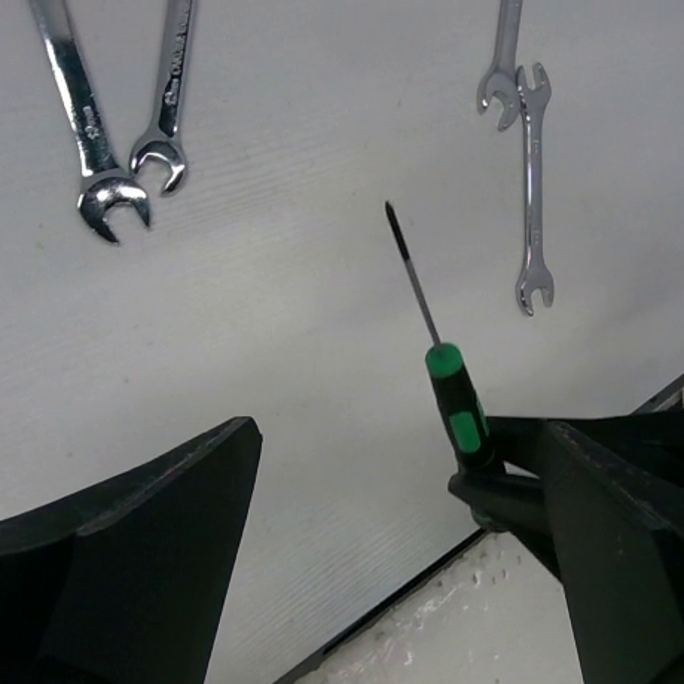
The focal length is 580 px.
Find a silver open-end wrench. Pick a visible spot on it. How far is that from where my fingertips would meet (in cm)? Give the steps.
Where the fingertips would meet: at (399, 432), depth ≈ 14.9 cm
Silver open-end wrench: at (534, 275), depth ≈ 41.8 cm
Forward = object depth - fingertip depth = 41.8 - 14.9 = 26.9 cm
Right of the fingertips ≈ 8.7 cm
Down from the fingertips ≈ -8.2 cm
Straight-line distance = √(forward² + right² + down²) = √(26.9² + 8.7² + (-8.2)²) = 29.4 cm
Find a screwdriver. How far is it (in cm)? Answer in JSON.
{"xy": [464, 420], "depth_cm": 16.5}
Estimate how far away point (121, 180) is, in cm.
25.3
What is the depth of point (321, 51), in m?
0.30
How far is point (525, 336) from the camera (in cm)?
42.0
